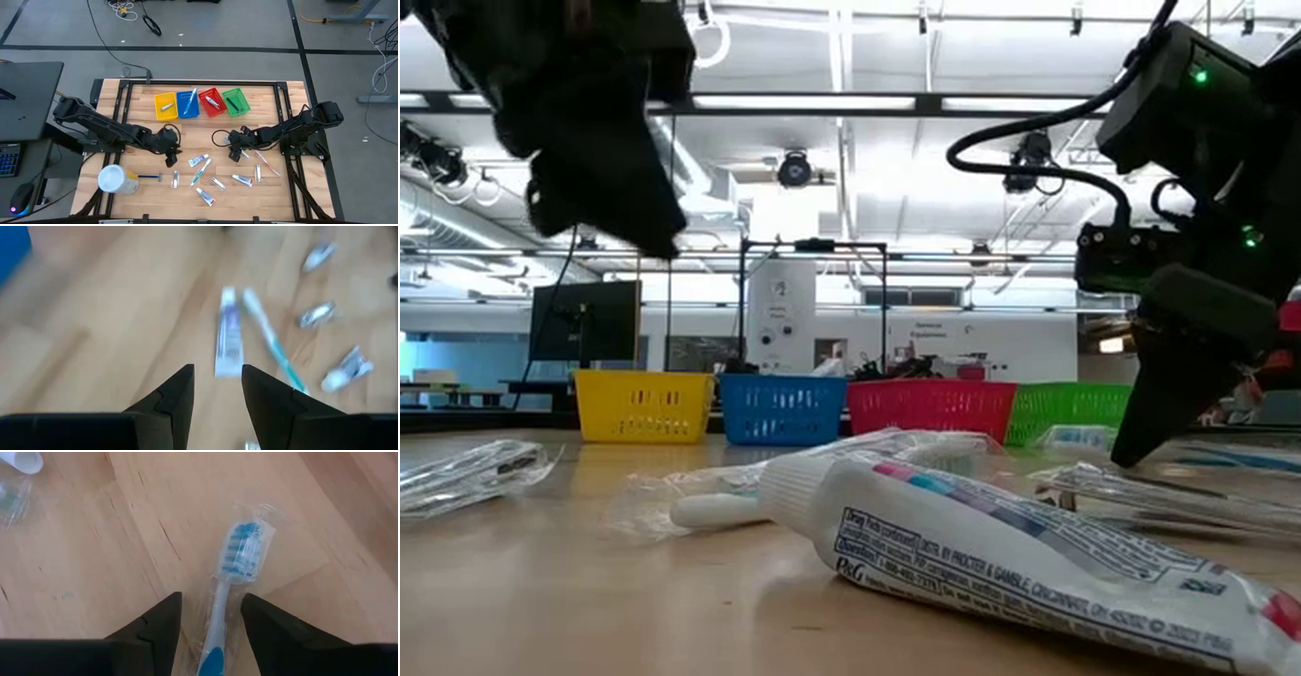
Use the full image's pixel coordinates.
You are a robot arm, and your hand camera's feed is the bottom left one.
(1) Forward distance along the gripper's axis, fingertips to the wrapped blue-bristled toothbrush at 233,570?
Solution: Estimated 0.8 centimeters.
